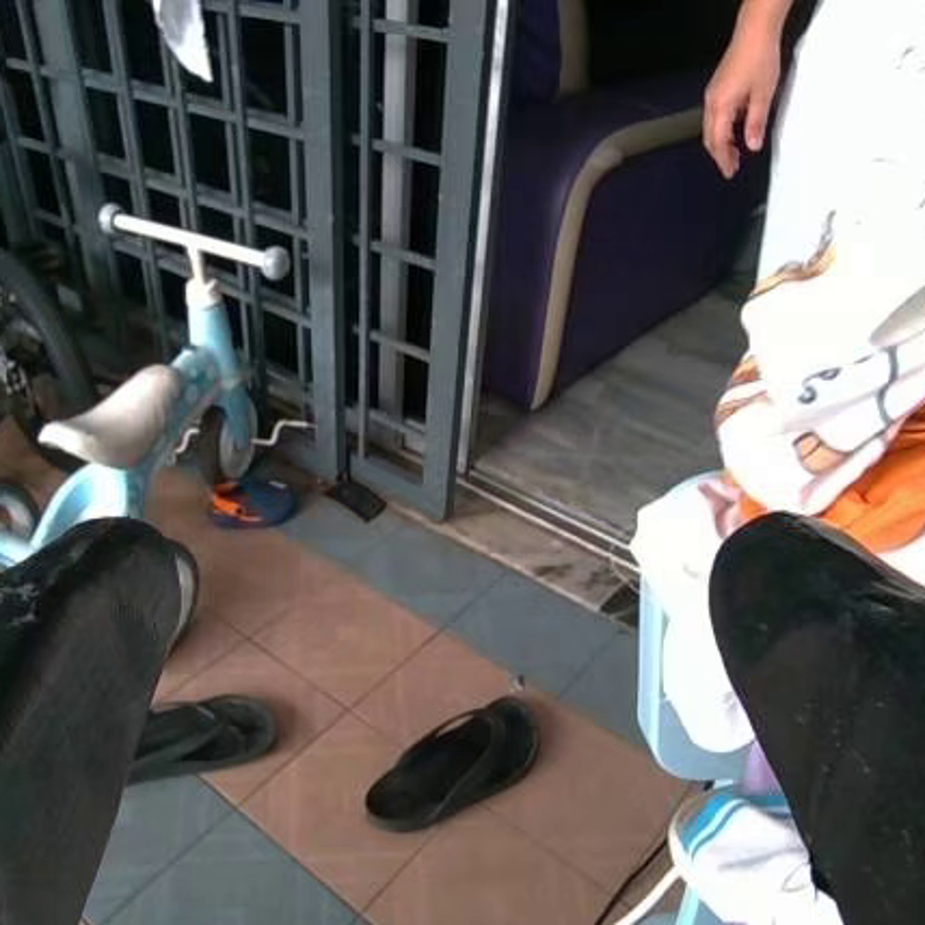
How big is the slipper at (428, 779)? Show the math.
Physical size ≈ 23.1 cm
Endpoints: (367, 811), (540, 722)
Apparent size = √((540 − 367)² + (811 − 722)²) = 195 px
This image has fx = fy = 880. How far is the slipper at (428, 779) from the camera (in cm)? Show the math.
Depth = focal length × physical size ÷ apparent size = 880 × 23.1 ÷ 195 = 104.2 cm
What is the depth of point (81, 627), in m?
0.075
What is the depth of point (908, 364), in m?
0.277
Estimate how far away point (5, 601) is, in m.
0.073
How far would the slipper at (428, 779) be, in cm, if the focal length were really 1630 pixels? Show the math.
Depth = focal length × physical size ÷ apparent size = 1630 × 23.1 ÷ 195 = 193.1 cm
